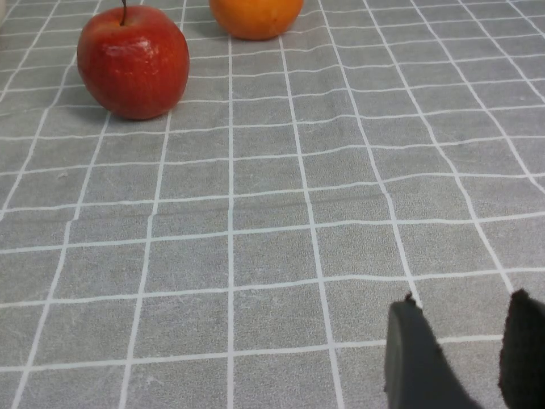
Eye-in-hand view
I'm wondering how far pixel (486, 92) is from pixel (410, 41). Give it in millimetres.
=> Around 103 millimetres.
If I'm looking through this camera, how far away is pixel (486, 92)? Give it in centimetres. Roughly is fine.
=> Around 41 centimetres.
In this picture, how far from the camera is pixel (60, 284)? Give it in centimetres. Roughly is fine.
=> Around 28 centimetres.
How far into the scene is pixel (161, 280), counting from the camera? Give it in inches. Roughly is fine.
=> Around 11 inches.
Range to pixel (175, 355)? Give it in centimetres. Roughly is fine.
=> Around 25 centimetres.
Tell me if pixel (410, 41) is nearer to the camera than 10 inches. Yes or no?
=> No.
